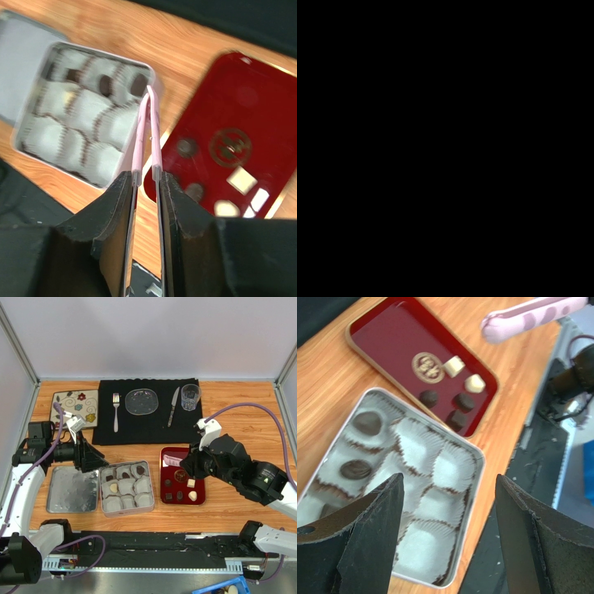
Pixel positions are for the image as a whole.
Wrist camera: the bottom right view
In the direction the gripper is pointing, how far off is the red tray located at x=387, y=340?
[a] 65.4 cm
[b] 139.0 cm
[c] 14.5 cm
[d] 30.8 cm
[d] 30.8 cm
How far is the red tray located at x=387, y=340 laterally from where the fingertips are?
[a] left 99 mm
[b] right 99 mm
[a] left 99 mm
